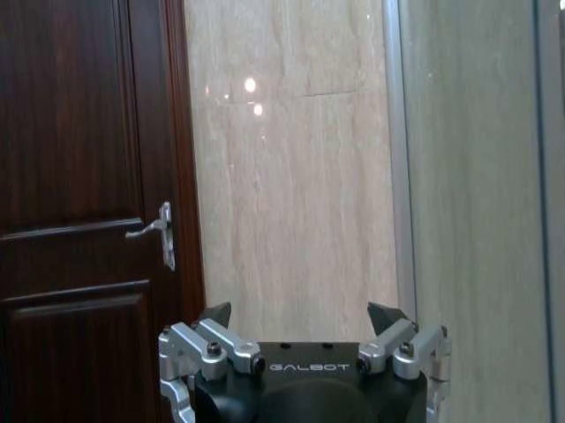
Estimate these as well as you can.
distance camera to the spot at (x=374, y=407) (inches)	5
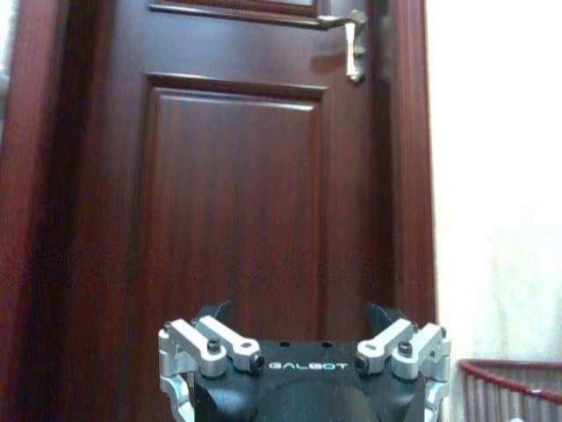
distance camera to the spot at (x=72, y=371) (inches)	23
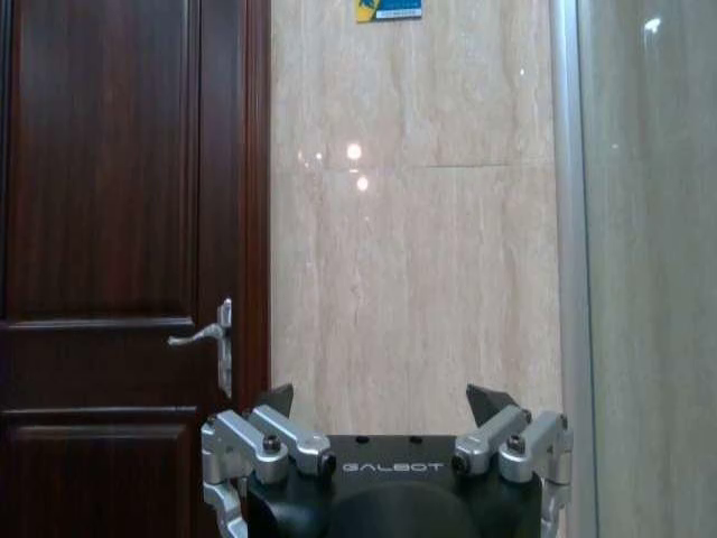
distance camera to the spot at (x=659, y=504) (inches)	24
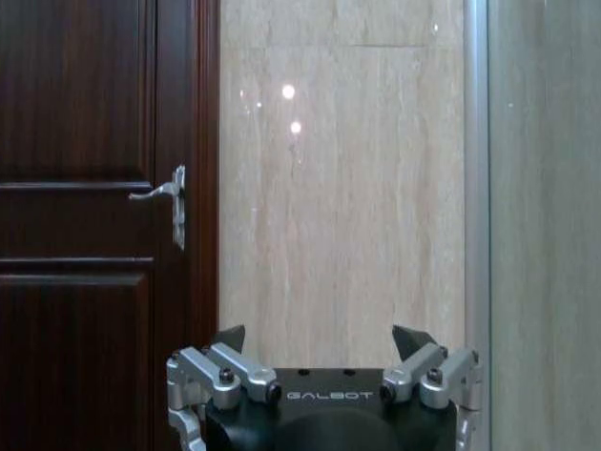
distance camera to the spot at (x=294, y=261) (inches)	25
